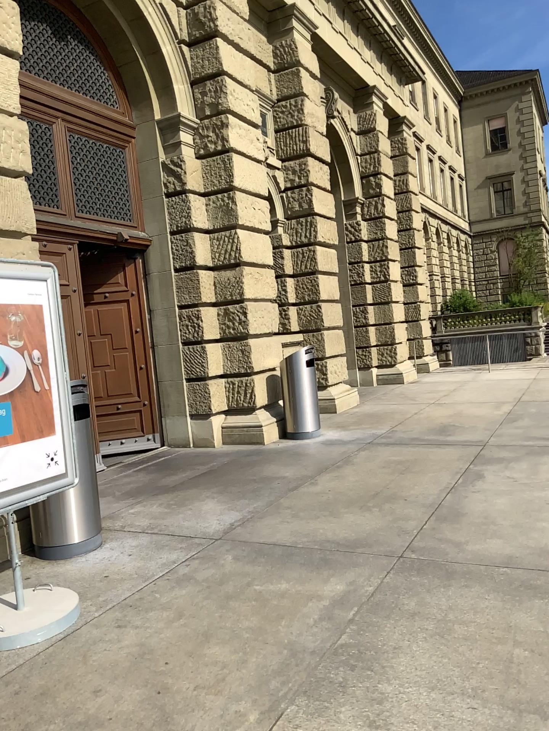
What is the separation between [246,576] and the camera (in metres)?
3.72

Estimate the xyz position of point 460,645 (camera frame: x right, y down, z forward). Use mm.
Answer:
(859, 1323, 2799)

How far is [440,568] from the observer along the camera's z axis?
143 inches

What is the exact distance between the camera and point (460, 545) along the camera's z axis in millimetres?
3883

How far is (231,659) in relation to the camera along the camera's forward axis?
282 cm

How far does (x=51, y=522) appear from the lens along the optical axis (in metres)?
4.34

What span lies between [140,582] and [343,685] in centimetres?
167

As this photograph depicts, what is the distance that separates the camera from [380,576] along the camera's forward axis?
3584 millimetres

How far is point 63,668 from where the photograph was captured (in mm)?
2869

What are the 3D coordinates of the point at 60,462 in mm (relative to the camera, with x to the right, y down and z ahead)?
(-1297, 640, 3709)

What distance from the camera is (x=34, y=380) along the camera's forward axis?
358cm

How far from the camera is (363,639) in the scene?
115 inches

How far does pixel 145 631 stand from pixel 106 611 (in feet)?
1.28

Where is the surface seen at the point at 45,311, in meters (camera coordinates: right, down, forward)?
(-1.34, -0.27, 3.58)
